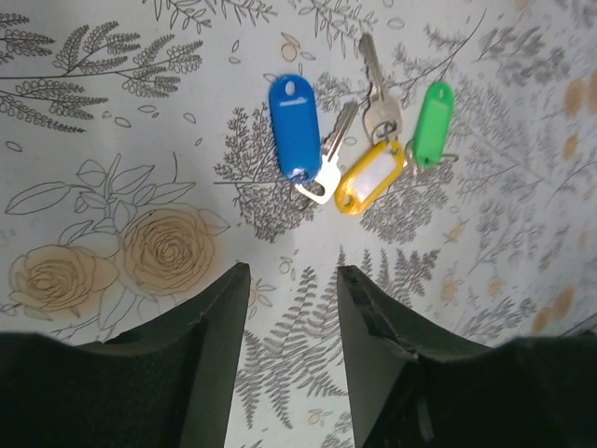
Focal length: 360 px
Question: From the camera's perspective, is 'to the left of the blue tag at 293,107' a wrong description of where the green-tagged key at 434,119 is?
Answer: yes

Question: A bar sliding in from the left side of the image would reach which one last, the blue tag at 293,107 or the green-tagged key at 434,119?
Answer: the green-tagged key

